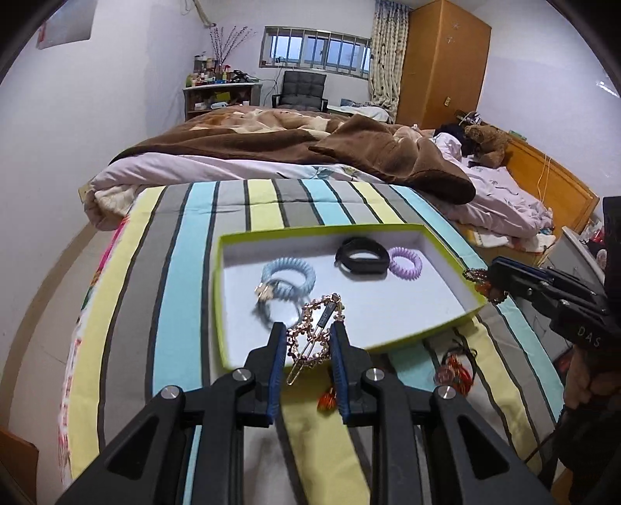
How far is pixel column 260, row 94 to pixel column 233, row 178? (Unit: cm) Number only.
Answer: 226.9
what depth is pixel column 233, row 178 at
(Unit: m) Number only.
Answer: 0.539
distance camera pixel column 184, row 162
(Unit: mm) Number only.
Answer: 516
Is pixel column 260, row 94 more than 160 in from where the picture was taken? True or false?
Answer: False
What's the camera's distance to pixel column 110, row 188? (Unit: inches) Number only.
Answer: 18.0
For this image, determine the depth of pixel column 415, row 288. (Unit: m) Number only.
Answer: 0.265
